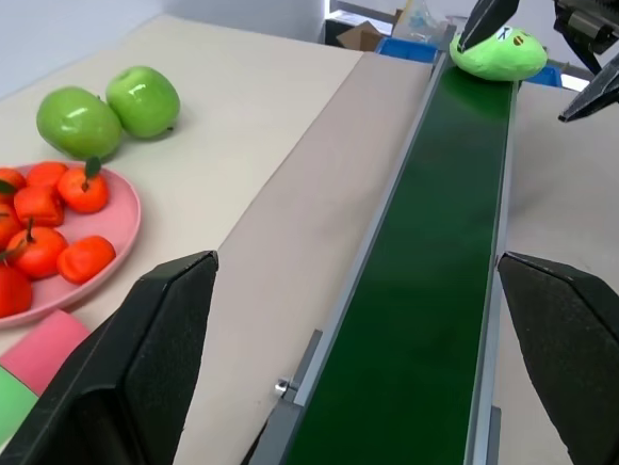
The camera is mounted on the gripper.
**How far does the camera sit from the spot at pixel x=212, y=278 (cm)?**
Around 10 cm.

**What distance is there between the spot at pixel x=361, y=66 and the toy near x=499, y=54 (cm)?**
Around 23 cm.

**Would the toy near x=499, y=54 be more than 100 cm from the camera in this shot?**
Nope.

**Give an estimate of the distance between the spot at pixel x=212, y=278 and the spot at pixel x=601, y=14. Give it in cm.**
Around 23 cm.

**How far does the spot at pixel x=47, y=334 lie from the point of view of this shot (cm)?**
Around 28 cm.

**Camera distance of the spot at pixel x=361, y=66 (cm)?**
Around 65 cm.

**Work out how far the spot at pixel x=608, y=364 is from the camera's viewpoint. Give it in cm.**
Around 6 cm.

